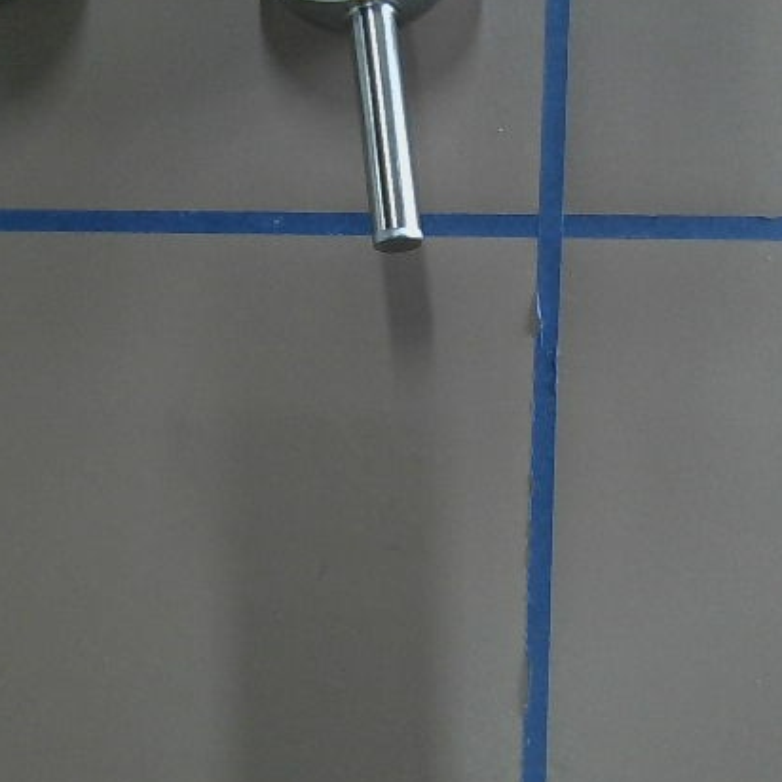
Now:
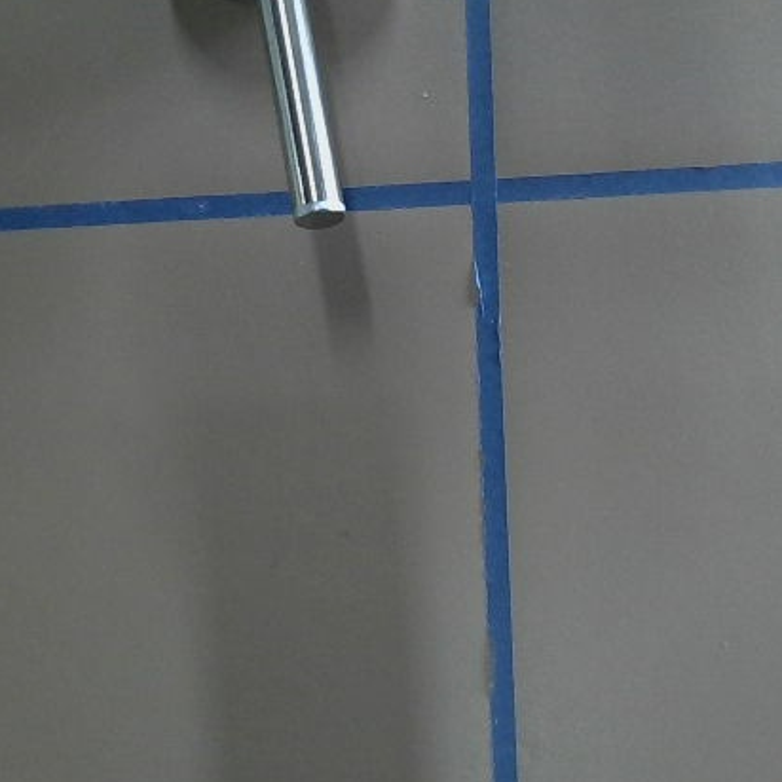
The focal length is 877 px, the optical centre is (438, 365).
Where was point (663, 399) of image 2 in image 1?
[712, 439]
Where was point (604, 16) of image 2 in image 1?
[678, 65]
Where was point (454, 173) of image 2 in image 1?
[523, 206]
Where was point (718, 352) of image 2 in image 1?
[769, 396]
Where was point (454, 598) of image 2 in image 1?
[495, 618]
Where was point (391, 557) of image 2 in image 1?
[437, 573]
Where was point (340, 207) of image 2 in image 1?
[418, 234]
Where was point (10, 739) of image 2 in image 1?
[54, 724]
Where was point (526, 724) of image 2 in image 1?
[558, 746]
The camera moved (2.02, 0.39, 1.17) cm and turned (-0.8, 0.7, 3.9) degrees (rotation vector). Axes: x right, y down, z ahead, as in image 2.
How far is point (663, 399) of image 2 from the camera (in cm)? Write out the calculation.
Match in image 1: (712, 439)
Lens distortion: small
Without the rotation = (712, 439) rotated by (0.8, -0.7, -3.9) degrees = (704, 408)
Disparity in x = 704 - 663 = 41 px
Pixels from centre = 704 - 438 = 266 px
Depth = (focal length × move right - pixels from centre × move ahead) / disparity = (877 × 2.02 - 266 × 1.17) / 41 = (1771.54 - 311.22) / 41 = 1460.32 / 41 = 35.6 cm
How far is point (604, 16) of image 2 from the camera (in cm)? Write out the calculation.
Match in image 1: (678, 65)
Lens distortion: small
Without the rotation = (678, 65) rotated by (0.8, -0.7, -3.9) degrees = (646, 37)
Disparity in x = 646 - 604 = 42 px
Pixels from centre = 646 - 438 = 208 px
Depth = (focal length × move right - pixels from centre × move ahead) / disparity = (877 × 2.02 - 208 × 1.17) / 42 = (1771.54 - 243.36) / 42 = 1528.18 / 42 = 36.4 cm
